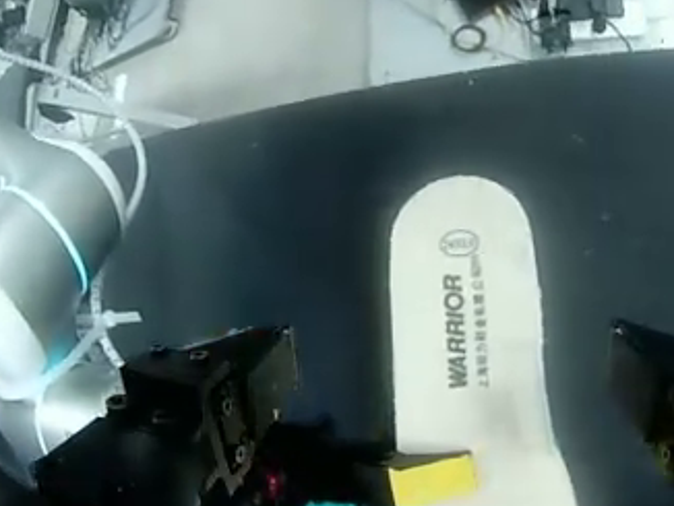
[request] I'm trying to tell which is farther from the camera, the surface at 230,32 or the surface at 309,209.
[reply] the surface at 230,32
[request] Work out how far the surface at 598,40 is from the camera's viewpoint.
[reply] 74.3 centimetres
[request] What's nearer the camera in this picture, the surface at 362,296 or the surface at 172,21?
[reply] the surface at 362,296
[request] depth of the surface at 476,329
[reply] 18.1 centimetres
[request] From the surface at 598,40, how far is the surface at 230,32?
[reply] 119.6 centimetres
